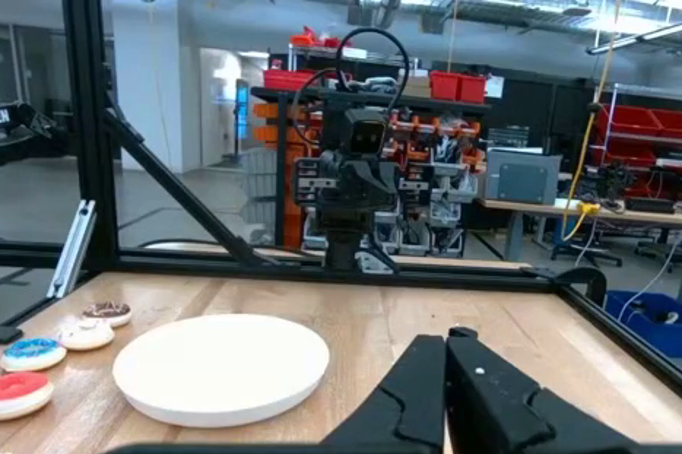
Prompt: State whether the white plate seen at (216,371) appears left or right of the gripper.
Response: Left

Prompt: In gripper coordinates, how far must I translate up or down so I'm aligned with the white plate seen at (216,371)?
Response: Down: 19.3 centimetres

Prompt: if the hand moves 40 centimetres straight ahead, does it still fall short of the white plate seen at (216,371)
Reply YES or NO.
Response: NO

